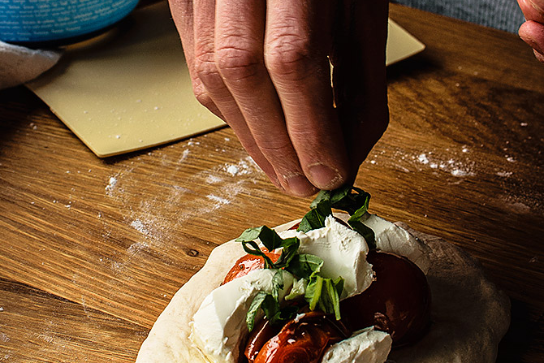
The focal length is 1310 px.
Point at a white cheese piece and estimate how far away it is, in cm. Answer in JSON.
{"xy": [230, 317], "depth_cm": 58.0}
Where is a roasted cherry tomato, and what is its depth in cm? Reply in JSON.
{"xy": [391, 300], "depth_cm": 59.9}
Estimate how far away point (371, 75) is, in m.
0.59
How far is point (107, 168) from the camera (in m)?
0.74
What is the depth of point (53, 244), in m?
0.68
